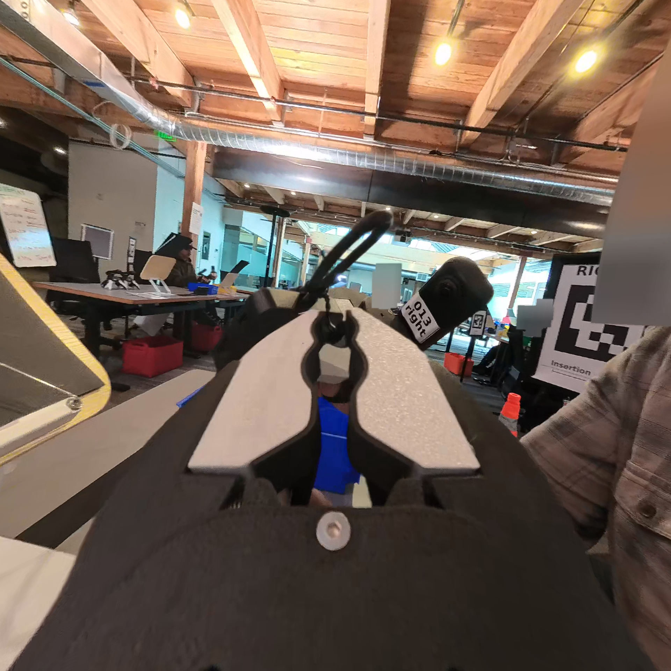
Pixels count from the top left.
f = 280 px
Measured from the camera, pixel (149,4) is 9 ft away.
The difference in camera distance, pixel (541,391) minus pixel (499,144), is -4 ft.
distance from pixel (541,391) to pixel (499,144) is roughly 11 ft
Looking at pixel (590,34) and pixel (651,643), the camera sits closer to pixel (651,643).
